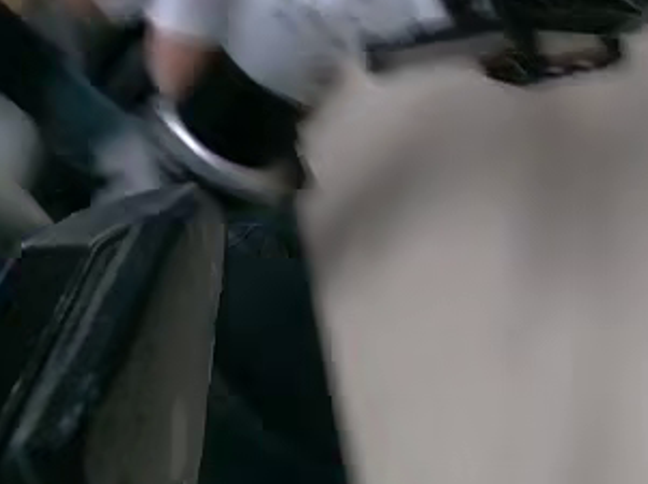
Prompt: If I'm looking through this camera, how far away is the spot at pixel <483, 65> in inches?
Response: ~10.4 in

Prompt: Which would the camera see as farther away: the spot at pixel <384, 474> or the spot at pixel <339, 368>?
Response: the spot at pixel <339, 368>

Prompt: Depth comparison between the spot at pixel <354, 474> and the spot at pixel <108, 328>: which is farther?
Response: the spot at pixel <354, 474>

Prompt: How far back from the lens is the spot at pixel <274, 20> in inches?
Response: ~13.8 in

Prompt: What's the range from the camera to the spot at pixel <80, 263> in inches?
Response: ~2.9 in

